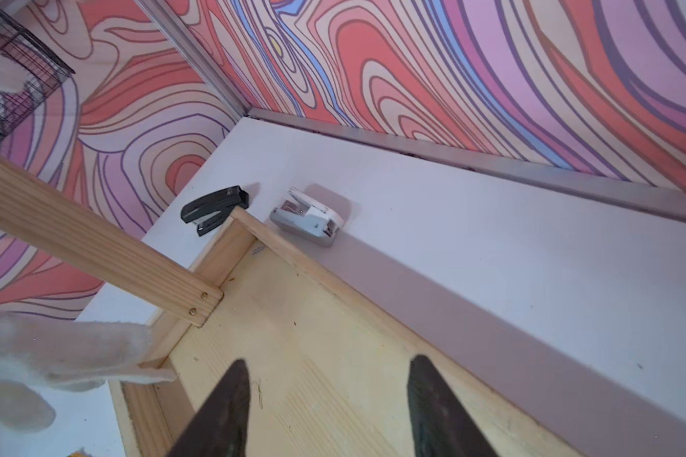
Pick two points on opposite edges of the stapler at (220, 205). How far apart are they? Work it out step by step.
True size ≈ 10.0 cm
Endpoints: (188, 222), (246, 192)
Size in the image = √((246 - 188)² + (222 - 192)²) = 65 px
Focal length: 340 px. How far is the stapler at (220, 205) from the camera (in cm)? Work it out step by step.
Distance from the camera = focal length × true size / size in the image = 340 × 10.0 / 65 = 52.3 cm
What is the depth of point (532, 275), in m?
0.29
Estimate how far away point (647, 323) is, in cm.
23.4
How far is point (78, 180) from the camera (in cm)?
63.7
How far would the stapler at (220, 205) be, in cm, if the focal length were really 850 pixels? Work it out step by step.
Distance from the camera = focal length × true size / size in the image = 850 × 10.0 / 65 = 130.8 cm
